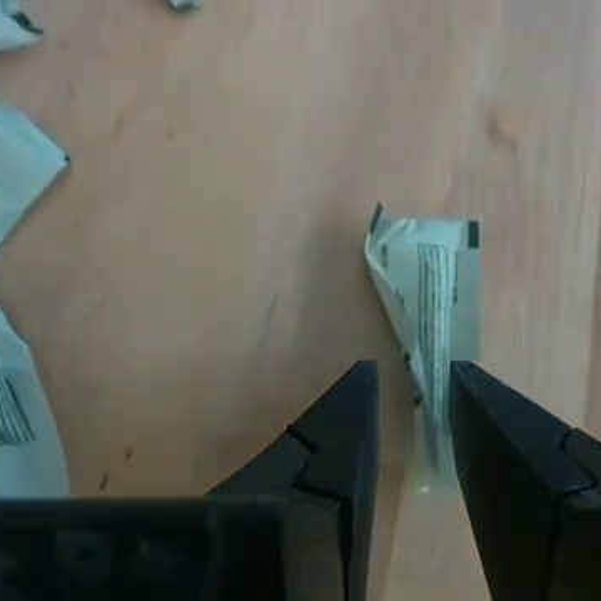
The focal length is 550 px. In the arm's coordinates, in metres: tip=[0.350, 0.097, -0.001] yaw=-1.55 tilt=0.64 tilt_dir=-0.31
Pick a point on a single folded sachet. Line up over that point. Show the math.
Single folded sachet: at (426, 292)
Where the gripper would land: (415, 394)
Error right in the picture ≈ 0.001 m
Error up in the picture ≈ 0.022 m
Picture right, in the arm's axes = (cos(yaw), sin(yaw)) = (cos(-1.55), sin(-1.55)) = (0.021, -1.000)
Picture up, in the arm's axes = (-sin(yaw), cos(yaw)) = (1.000, 0.021)
Move = error right * picture right + error up * picture up = 0.001 * (0.021, -1.000) + 0.022 * (1.000, 0.021) = (0.022, -0.001) m
Goal = tip + move = (0.350, 0.097) + (0.022, -0.001) = (0.372, 0.096) m
Distance to move = sqrt(0.022^2 + (-0.001)^2) = 0.022 m
Already lined up (within 0.02 m)? 0.022 >= 0.02, so no
